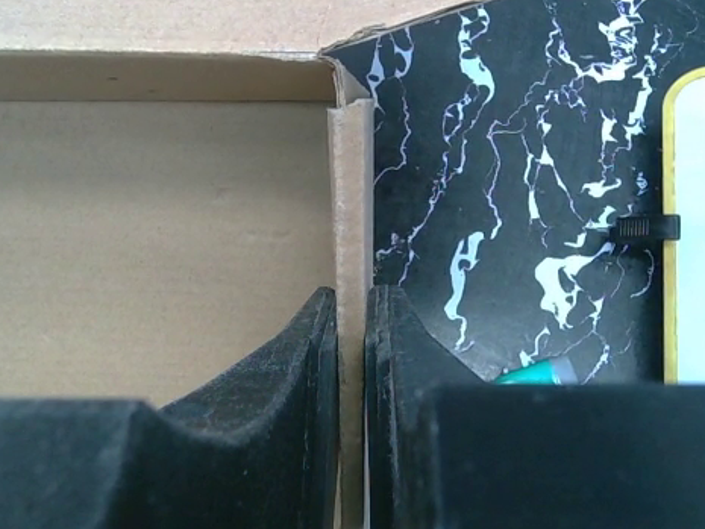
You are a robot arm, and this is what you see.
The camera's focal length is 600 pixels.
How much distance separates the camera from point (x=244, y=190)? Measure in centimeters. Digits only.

16.7

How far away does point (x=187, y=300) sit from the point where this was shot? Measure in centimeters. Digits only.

17.8

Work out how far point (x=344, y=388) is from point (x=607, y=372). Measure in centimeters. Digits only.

23.5

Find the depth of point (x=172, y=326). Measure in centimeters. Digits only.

18.1

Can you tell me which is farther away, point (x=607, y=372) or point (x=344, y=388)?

point (x=607, y=372)

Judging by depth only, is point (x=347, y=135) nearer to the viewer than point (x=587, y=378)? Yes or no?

Yes.

